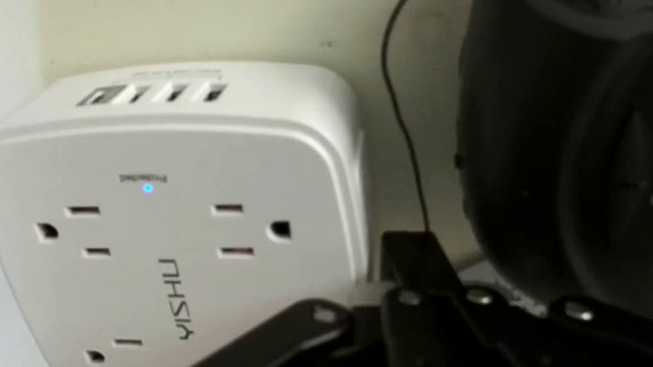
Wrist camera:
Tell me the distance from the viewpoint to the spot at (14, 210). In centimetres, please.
15.4 centimeters

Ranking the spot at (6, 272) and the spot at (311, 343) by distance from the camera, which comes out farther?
the spot at (6, 272)

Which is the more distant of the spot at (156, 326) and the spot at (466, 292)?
the spot at (156, 326)

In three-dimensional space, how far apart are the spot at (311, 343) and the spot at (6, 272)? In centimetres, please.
10.2 centimeters

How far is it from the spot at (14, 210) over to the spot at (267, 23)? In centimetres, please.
8.2 centimeters

